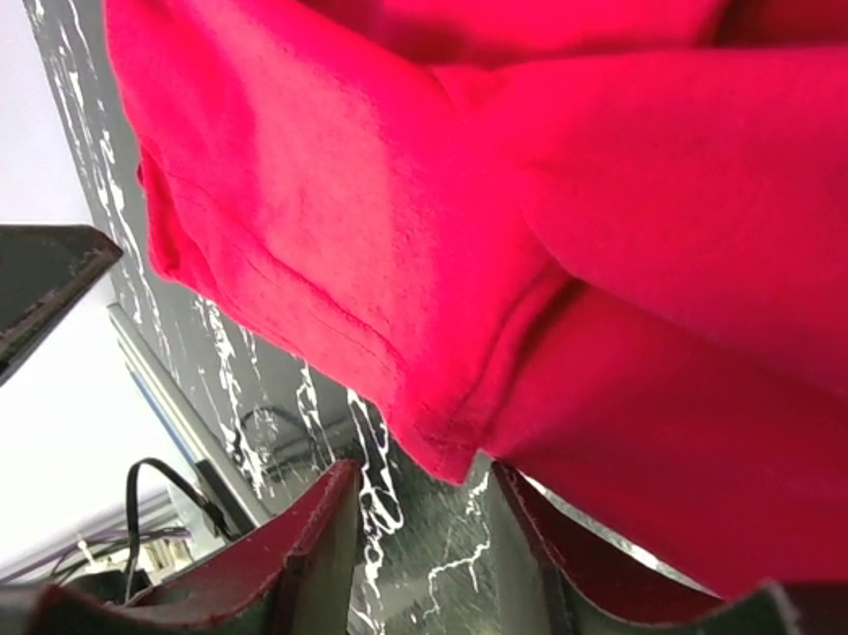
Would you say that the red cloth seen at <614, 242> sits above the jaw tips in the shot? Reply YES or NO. YES.
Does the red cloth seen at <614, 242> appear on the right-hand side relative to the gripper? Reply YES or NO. YES.
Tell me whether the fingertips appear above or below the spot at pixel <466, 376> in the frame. Below.
